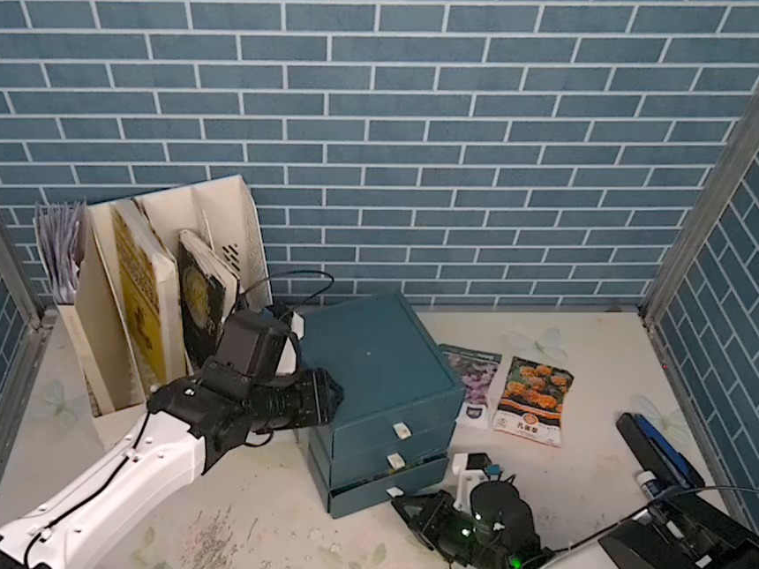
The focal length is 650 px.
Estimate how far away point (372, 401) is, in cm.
82.2
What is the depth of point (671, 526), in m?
0.574
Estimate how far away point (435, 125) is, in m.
0.988
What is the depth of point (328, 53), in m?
0.903
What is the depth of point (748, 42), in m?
0.901
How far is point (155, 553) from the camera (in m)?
0.932
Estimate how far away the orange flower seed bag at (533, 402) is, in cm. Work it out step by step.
Edge pixels: (500, 391), (566, 412)
Physical span: about 11.3 cm
Span in pixels = sqrt((566 - 500)^2 + (412 - 391)^2) = 69 px
Depth = focal length * physical span / span in pixels = 650 * 11.3 / 69 = 106.4 cm
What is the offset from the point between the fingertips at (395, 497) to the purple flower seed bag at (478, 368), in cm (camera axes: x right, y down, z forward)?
16.9, -18.7, 19.9
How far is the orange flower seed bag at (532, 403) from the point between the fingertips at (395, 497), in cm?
32.2
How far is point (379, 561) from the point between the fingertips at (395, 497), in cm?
9.2
